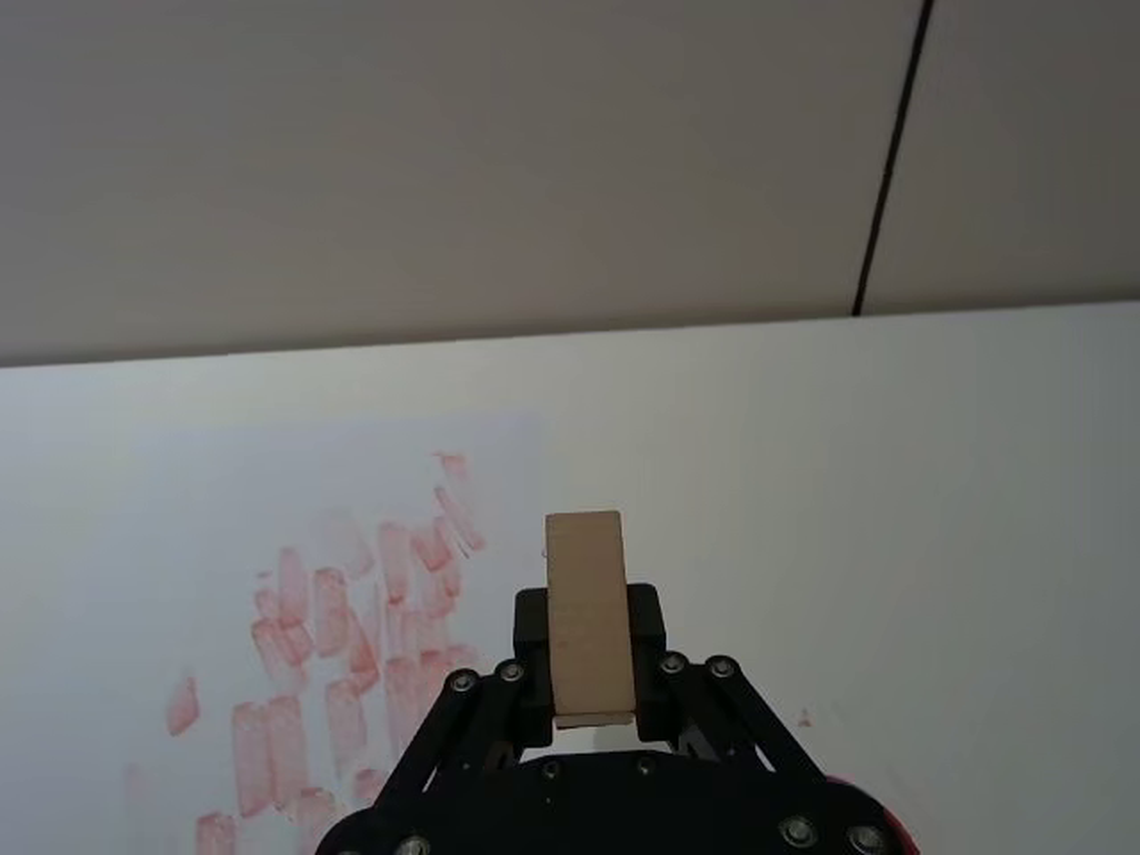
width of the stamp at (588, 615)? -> Roughly 1.9 centimeters.
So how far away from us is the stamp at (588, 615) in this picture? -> Roughly 16.2 centimeters.
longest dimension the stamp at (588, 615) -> Roughly 4.8 centimeters.
